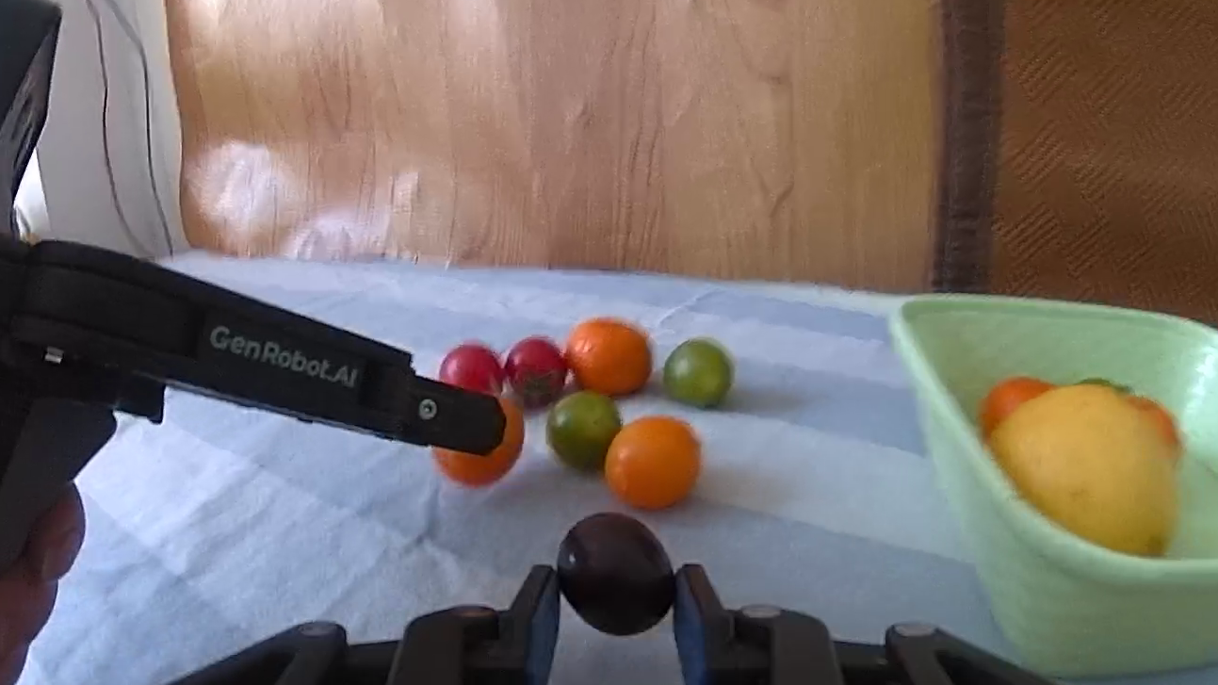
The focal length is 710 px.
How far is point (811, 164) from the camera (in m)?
0.410
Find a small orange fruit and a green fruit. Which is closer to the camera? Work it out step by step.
Small orange fruit: at (653, 463), depth ≈ 22.2 cm
Green fruit: at (584, 420), depth ≈ 24.7 cm
Compare the depths: 22.2 < 24.7
Closer to the camera: small orange fruit
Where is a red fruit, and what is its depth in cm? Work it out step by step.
Location: (537, 366)
Opposite edges: (512, 387), (562, 354)
Size in the image = √((562 − 512)² + (387 − 354)²) = 60 px
Real size ≈ 2.5 cm
Distance from the camera = focal length × real size / size in the image = 710 × 2.5 / 60 = 29.6 cm
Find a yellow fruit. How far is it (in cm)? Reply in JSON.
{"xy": [1081, 454], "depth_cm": 14.6}
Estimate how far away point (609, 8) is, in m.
0.414
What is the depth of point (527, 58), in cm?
45.5
